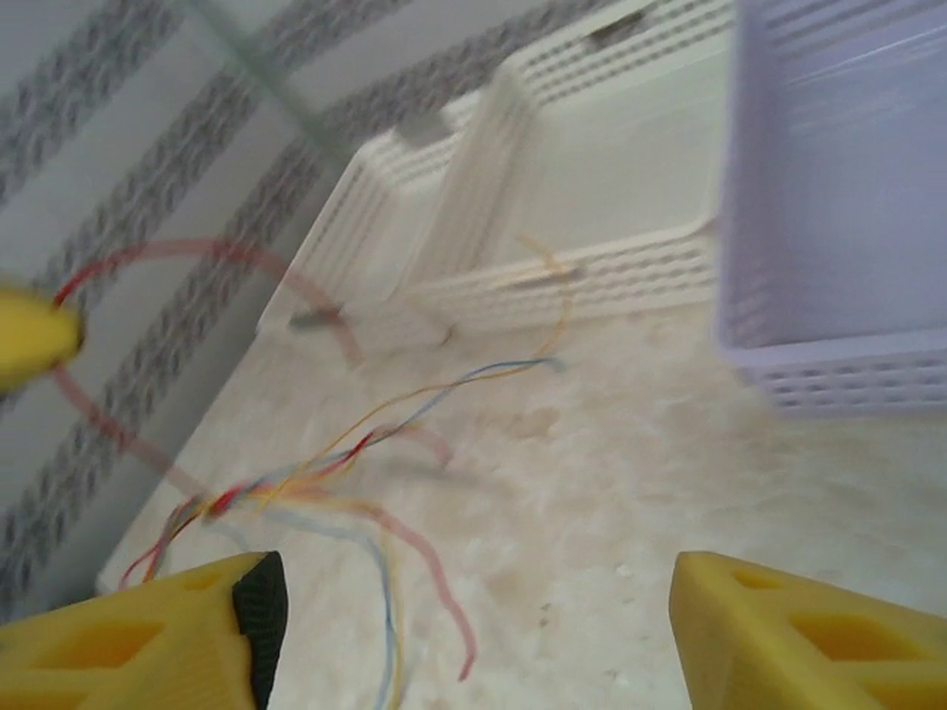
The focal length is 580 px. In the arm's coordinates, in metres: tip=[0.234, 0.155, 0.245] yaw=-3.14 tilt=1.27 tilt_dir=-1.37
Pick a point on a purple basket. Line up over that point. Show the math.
Purple basket: at (833, 314)
Where the gripper would land: below the image
Offset right in the image ≈ 0.101 m
Offset up in the image ≈ 0.211 m
Image right, in the arm's axes = (cos(yaw), sin(yaw)) = (cos(-3.14), sin(-3.14)) = (-1.000, -0.002)
Image up, in the arm's axes = (-sin(yaw), cos(yaw)) = (0.002, -1.000)
Move = offset right · image right + offset up · image up = 0.101 · (-1.000, -0.002) + 0.211 · (0.002, -1.000) = (-0.101, -0.211) m
New position = tip + move = (0.234, 0.155) + (-0.101, -0.211) = (0.133, -0.056) m
Distance to move = √((-0.101)² + (-0.211)²) = 0.234 m
Already lined up (within 0.02 m)? 0.234 ≥ 0.02, so no
